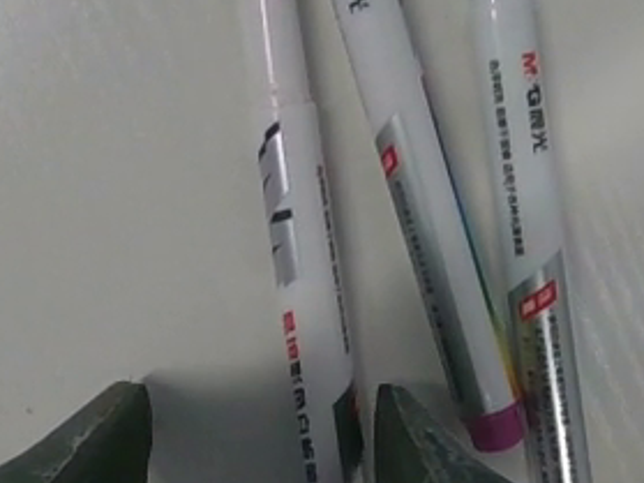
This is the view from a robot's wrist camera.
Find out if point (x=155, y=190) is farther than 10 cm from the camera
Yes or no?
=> Yes
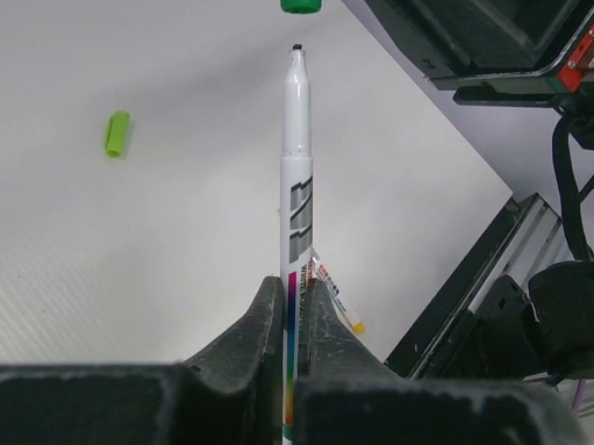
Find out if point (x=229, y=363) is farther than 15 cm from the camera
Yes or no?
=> No
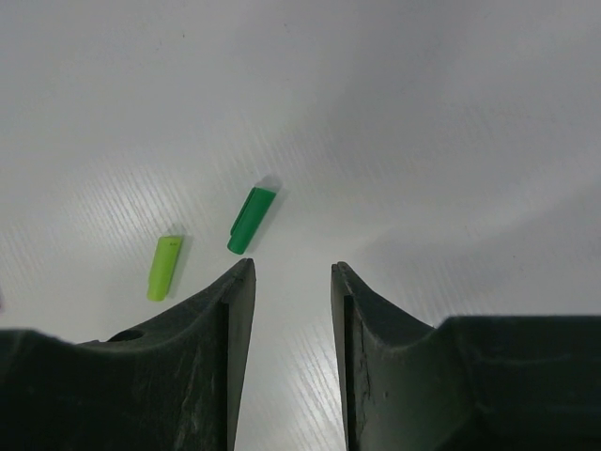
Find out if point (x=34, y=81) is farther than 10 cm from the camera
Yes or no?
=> Yes
